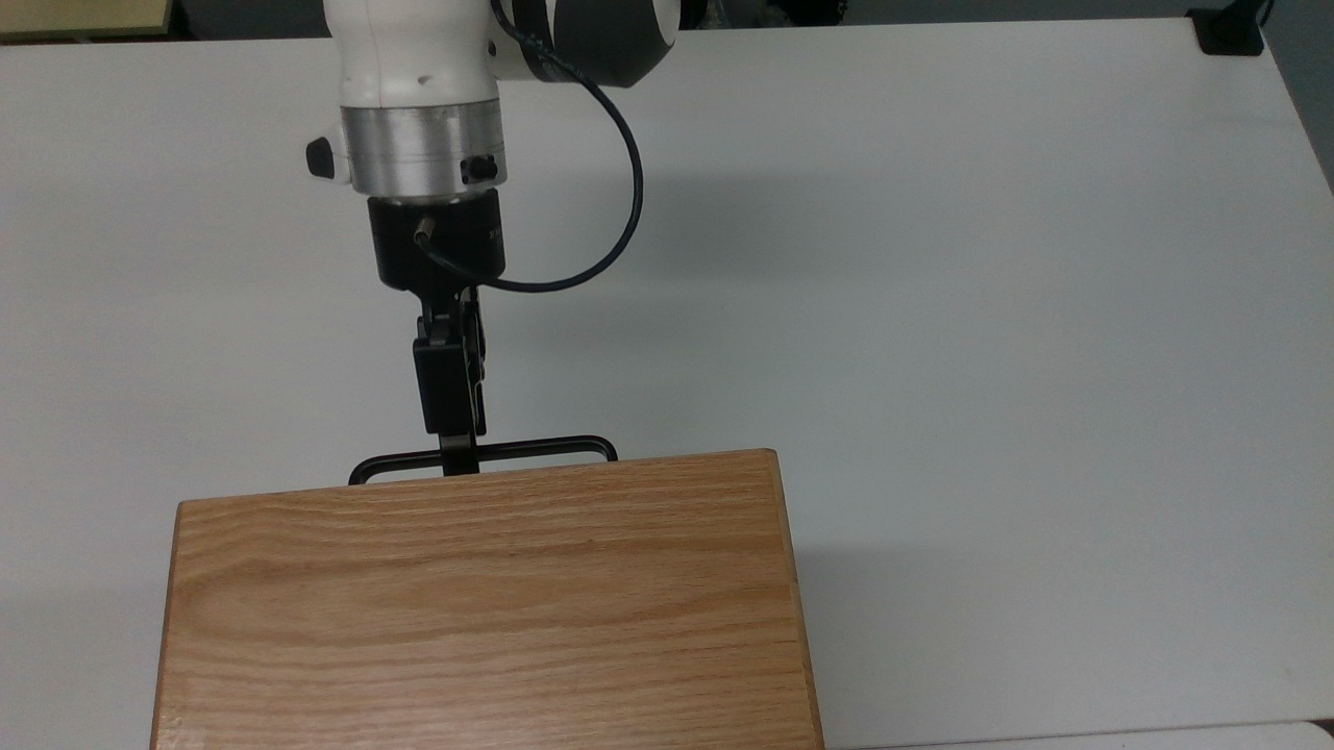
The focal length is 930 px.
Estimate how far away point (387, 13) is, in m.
0.47
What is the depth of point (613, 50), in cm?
54.0
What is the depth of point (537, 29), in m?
0.54
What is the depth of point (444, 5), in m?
0.48
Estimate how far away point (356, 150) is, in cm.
50.8
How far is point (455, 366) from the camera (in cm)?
51.5
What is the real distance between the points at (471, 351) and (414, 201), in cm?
9.4
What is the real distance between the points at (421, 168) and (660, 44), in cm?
16.4
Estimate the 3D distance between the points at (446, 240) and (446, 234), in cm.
0.3
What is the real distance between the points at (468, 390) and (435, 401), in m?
0.02
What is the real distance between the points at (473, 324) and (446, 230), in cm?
6.3
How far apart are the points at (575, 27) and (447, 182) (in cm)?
11.9
